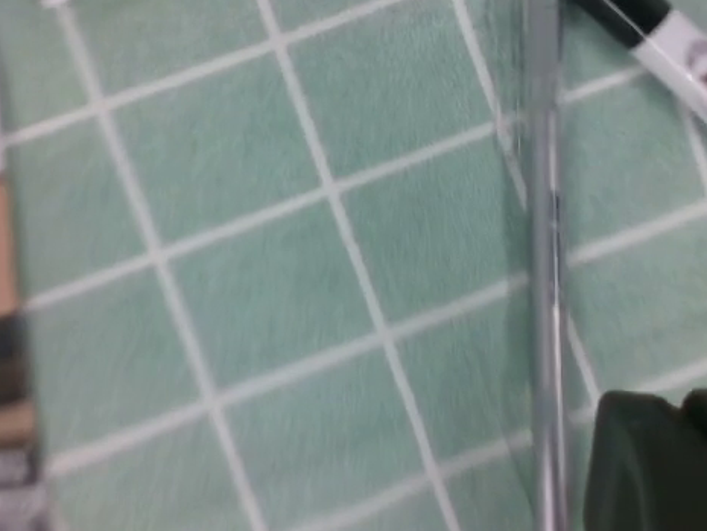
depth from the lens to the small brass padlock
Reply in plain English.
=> This image doesn't seem to have a small brass padlock in it.
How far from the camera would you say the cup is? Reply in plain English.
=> I can't see the cup here.
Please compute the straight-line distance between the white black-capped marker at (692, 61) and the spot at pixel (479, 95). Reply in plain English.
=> 52 mm or so.
